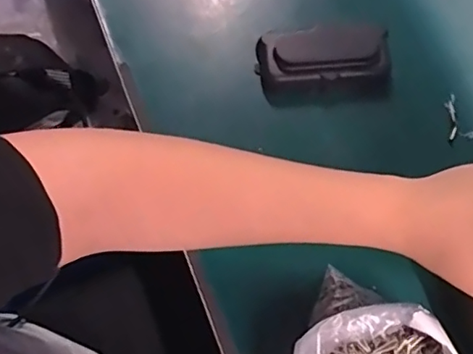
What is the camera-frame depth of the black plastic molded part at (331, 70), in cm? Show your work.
Edges: (254, 70), (390, 60)
Real size across the line of sight ≈ 11.3 cm
Apparent size = √((390 − 254)² + (70 − 60)²) = 136 px
Focal length ≈ 560 px
Distance = focal length × real size ÷ apparent size = 560 × 11.3 ÷ 136 = 46.5 cm
